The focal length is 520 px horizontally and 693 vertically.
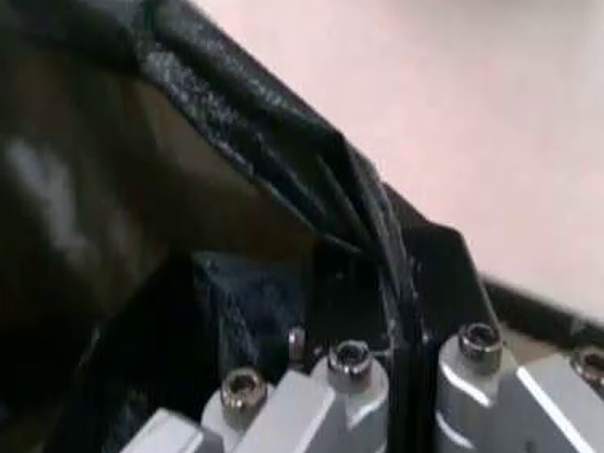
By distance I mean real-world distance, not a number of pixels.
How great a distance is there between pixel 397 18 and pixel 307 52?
11.2cm

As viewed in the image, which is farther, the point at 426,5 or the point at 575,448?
the point at 426,5

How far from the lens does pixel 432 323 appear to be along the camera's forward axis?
97 mm

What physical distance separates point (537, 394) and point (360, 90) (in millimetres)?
527

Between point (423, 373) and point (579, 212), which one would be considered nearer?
point (423, 373)

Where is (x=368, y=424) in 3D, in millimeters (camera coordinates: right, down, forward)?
(11, 24, 86)

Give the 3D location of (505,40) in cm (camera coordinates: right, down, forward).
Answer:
(19.2, -13.2, 48.6)

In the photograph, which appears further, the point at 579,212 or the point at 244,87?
the point at 579,212

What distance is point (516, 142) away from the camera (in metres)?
0.533

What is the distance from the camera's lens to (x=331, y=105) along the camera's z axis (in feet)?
1.993

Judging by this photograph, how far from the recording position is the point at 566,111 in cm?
49.5

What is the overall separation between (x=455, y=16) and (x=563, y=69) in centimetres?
10.6

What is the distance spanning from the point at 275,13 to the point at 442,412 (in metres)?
0.532

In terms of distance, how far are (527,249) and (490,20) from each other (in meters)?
0.216

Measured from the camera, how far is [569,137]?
1.659ft

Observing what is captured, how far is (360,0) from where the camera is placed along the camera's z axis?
1.737 feet

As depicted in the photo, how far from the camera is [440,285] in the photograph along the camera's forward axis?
10.5 cm

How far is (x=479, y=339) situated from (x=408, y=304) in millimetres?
15

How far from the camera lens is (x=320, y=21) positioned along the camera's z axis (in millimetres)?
561

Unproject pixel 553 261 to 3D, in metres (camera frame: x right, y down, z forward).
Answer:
(0.285, 0.029, 0.586)

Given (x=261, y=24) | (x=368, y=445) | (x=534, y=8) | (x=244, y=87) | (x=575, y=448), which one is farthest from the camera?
(x=261, y=24)

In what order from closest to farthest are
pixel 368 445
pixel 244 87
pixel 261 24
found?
pixel 368 445, pixel 244 87, pixel 261 24

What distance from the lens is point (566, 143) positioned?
1.677 ft
